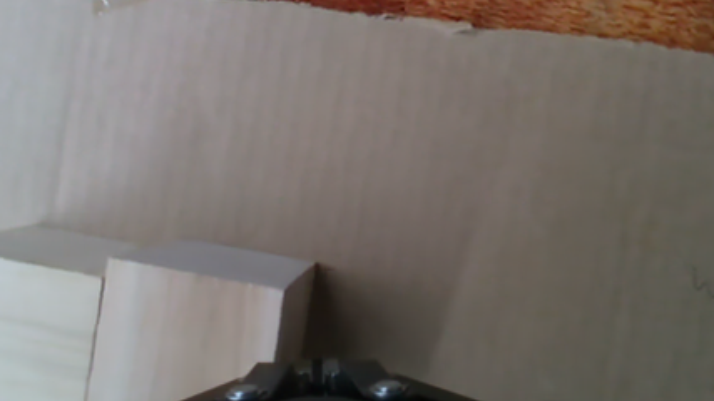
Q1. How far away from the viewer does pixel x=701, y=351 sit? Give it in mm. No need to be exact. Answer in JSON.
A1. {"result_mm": 278}

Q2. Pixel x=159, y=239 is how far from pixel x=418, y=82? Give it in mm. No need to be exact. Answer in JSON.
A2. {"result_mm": 119}

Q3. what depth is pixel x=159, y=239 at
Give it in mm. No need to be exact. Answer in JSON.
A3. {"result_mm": 298}

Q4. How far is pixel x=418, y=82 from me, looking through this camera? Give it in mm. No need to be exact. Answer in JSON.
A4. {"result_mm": 285}

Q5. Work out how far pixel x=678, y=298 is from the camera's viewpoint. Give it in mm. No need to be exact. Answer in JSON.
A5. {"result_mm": 278}

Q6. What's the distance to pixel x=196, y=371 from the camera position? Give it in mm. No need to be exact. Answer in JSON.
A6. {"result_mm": 229}

